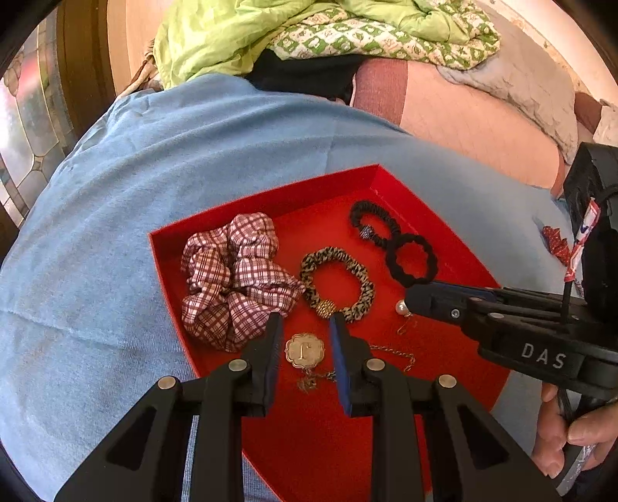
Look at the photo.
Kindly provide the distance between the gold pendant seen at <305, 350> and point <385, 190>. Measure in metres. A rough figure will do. 0.20 meters
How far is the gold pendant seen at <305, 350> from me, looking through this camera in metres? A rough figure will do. 0.11 meters
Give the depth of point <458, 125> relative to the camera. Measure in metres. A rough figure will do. 0.41 meters
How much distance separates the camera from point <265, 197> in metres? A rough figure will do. 0.18 meters
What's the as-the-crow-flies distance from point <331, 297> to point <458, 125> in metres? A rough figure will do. 0.53 meters
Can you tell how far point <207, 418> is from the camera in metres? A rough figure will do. 0.05 meters
